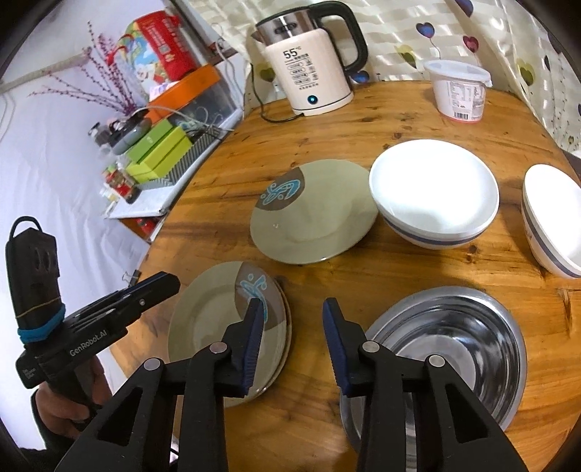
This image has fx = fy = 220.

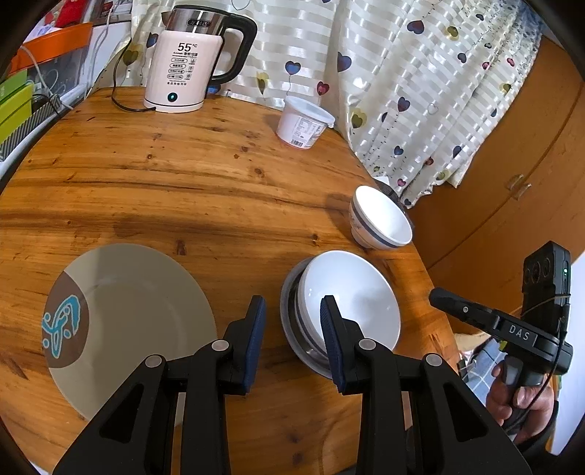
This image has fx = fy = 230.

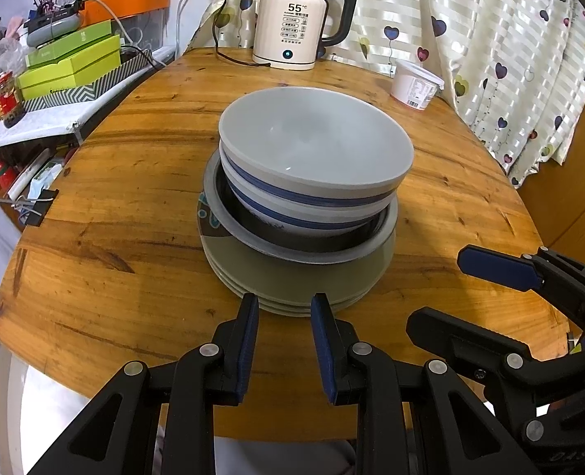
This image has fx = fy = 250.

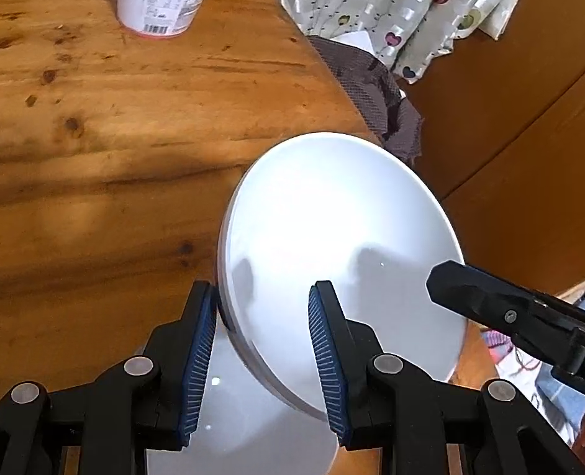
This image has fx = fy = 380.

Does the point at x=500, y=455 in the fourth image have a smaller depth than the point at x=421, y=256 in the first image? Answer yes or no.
Yes
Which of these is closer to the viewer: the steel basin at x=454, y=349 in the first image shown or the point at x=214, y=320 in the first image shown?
The steel basin at x=454, y=349 in the first image shown
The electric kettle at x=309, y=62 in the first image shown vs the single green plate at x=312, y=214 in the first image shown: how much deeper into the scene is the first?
0.063m
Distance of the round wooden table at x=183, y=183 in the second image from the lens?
0.264m
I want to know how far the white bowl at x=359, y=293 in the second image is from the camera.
0.210m
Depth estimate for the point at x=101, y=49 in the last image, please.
0.311m
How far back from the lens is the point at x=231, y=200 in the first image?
0.345m
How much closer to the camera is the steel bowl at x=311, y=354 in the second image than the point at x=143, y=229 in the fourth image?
0.091m
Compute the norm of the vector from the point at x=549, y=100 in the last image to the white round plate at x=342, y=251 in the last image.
0.880m
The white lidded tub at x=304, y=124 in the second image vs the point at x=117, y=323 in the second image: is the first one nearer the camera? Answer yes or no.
No
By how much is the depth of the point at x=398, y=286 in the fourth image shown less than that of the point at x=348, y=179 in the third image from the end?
0.296m
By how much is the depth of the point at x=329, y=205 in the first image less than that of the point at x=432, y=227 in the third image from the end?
0.703m
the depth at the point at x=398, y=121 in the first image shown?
0.294m
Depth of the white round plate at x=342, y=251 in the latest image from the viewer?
0.176m
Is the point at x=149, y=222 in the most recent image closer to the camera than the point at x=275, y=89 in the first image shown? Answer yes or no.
Yes
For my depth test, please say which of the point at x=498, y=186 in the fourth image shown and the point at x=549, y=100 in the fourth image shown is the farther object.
The point at x=498, y=186 in the fourth image shown
